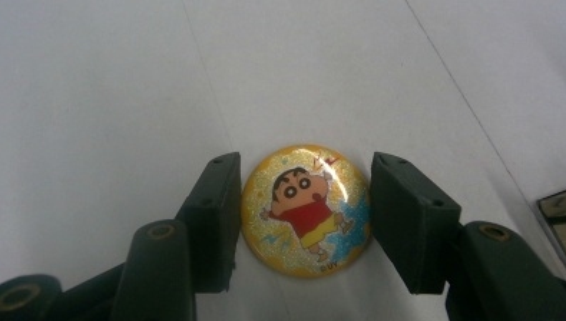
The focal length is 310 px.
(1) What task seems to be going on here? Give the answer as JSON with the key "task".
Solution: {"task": "gripping a round badge on a white surface"}
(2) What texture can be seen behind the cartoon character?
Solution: Glittery speckles
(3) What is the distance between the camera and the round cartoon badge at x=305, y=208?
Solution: ~88 mm
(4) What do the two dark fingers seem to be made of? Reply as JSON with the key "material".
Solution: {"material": "plastic"}
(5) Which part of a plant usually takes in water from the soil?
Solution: The roots
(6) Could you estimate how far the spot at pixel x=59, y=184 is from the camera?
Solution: ~110 mm
